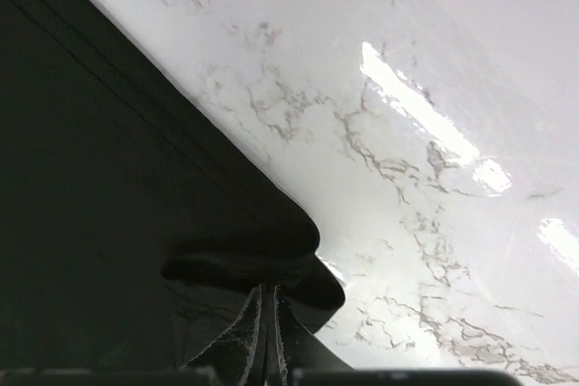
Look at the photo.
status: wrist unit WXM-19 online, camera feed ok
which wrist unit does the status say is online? the wrist unit online is WXM-19.
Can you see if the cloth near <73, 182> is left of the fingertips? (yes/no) Yes.
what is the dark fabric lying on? it's lying on a shiny white surface with a marbled look.
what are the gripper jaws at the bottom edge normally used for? they're used for grabbing and holding things.
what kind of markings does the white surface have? brownish-grey marble-like veins
